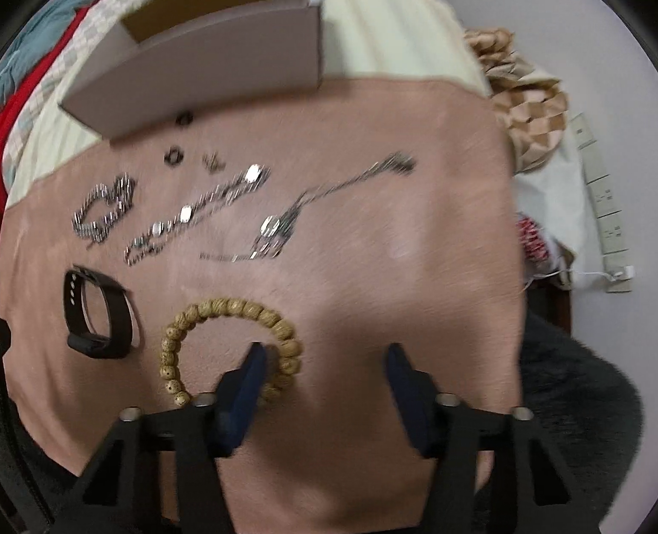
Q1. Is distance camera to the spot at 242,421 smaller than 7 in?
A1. Yes.

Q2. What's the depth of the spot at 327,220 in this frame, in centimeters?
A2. 13.8

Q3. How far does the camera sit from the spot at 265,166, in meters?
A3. 0.142

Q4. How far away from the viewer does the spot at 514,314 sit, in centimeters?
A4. 13.3

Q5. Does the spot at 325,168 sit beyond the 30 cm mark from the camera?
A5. No.

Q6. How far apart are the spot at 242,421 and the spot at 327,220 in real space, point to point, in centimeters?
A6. 10.4

